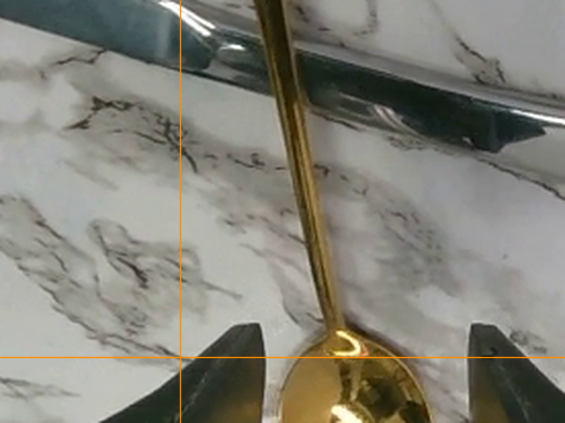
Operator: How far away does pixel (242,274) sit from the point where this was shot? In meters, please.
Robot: It's roughly 0.187 metres from the lens.
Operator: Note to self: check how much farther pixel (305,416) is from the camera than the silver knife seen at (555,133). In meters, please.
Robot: 0.048 metres, approximately.
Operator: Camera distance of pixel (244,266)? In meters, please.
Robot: It's 0.185 metres away.
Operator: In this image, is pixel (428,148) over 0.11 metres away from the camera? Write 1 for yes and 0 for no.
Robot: 1
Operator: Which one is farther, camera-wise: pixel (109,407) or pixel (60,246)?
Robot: The more distant is pixel (109,407).
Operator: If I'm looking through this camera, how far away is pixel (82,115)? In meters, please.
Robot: The camera is 0.166 metres from pixel (82,115).
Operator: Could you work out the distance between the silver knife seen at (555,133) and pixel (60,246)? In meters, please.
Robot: Somewhere around 0.112 metres.
